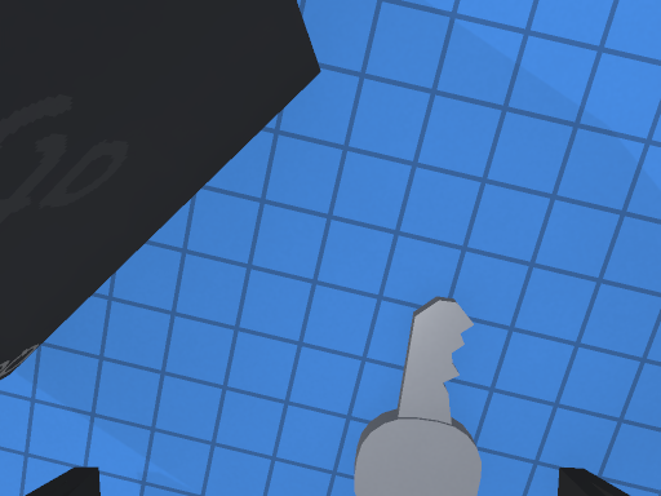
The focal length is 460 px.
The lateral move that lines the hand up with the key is 15mm to the right.
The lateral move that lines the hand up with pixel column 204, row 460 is 21mm to the left.
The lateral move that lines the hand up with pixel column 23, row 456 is 53mm to the left.
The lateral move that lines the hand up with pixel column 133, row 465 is 34mm to the left.
